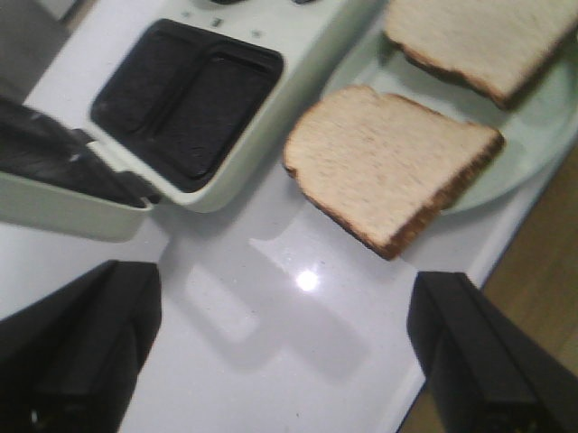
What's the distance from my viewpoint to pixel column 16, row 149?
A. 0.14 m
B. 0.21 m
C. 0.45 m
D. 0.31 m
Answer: D
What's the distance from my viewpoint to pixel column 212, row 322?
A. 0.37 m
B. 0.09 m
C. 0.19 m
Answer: A
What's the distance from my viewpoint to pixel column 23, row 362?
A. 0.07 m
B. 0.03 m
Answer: A
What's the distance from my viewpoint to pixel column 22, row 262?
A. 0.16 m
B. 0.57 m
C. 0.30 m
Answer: B
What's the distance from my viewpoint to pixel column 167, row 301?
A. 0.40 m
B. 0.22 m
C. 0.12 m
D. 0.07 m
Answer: A
